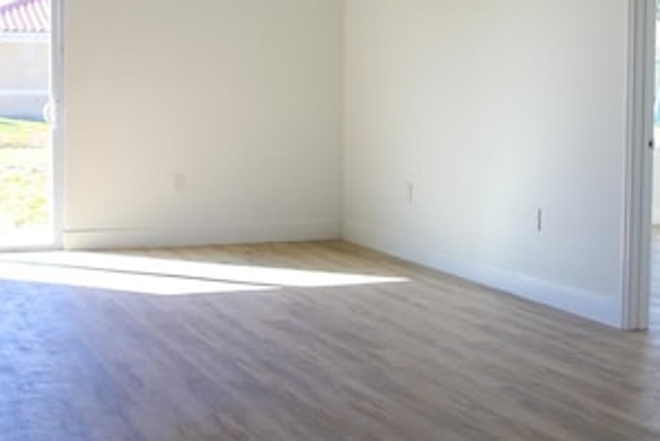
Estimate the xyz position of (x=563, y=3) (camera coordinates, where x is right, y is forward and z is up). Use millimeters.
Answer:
(1275, 6016, 1183)

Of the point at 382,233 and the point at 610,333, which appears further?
the point at 382,233

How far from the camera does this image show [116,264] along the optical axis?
766 cm

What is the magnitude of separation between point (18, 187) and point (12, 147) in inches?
11.5

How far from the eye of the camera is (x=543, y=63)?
622cm

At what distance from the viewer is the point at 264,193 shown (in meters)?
8.83

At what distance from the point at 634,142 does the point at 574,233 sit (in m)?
0.69

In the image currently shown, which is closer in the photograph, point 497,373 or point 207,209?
point 497,373

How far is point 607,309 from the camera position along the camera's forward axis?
5776 millimetres

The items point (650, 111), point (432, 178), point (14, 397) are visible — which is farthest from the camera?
point (432, 178)

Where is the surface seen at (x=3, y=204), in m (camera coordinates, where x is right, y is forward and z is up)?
(-2.36, 8.20, 0.12)

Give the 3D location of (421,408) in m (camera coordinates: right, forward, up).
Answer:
(0.35, 4.30, -0.72)

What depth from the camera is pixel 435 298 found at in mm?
6509

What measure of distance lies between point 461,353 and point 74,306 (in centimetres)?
226

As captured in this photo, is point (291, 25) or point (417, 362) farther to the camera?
point (291, 25)

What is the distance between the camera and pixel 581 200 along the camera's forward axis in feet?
19.5

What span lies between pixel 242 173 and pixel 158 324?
3121mm

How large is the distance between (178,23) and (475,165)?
2752 mm

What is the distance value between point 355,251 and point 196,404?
4.06 meters

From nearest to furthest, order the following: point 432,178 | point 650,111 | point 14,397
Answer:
point 14,397 → point 650,111 → point 432,178

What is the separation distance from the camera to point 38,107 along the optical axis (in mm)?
8206

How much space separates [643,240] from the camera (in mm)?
5647

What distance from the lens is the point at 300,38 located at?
8.79m
